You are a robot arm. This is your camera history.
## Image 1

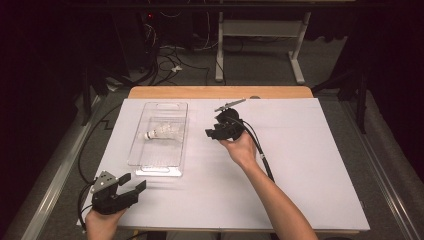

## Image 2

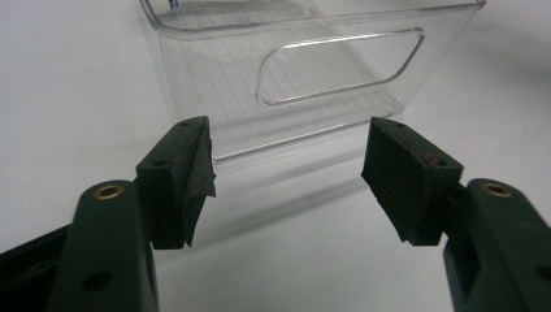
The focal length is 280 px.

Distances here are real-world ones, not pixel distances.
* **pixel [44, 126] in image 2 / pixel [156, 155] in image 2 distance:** 0.12 metres
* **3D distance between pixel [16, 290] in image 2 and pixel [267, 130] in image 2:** 0.13 metres
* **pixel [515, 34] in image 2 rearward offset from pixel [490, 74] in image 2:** 0.05 metres
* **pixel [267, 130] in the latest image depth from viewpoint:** 0.17 metres
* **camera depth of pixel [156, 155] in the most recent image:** 0.08 metres
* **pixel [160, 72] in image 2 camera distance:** 0.19 metres
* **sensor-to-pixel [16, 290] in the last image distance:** 0.06 metres
